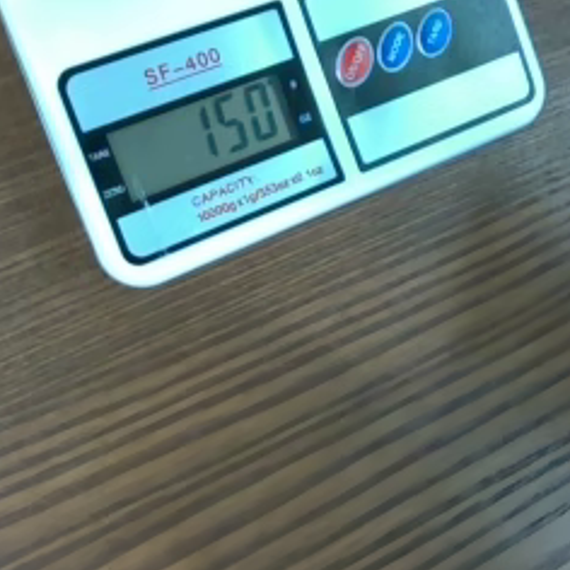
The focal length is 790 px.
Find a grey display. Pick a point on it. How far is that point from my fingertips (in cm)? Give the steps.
Where the fingertips would meet: at (258, 463), depth: about 9.5 cm
Grey display: at (218, 131), depth: about 21.8 cm
Forward = object depth - fingertip depth = 21.8 - 9.5 = 12.3 cm
Right of the fingertips: about -1.2 cm
Down from the fingertips: about -4.9 cm
Distance = sqrt(forward^2 + right^2 + down^2) = sqrt(12.3^2 + (-1.2)^2 + (-4.9)^2) = 13.3 cm
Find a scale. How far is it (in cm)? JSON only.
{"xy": [276, 51], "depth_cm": 22.4}
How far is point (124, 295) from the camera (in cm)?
22.2
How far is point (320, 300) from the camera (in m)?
0.237
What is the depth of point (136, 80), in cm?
21.2
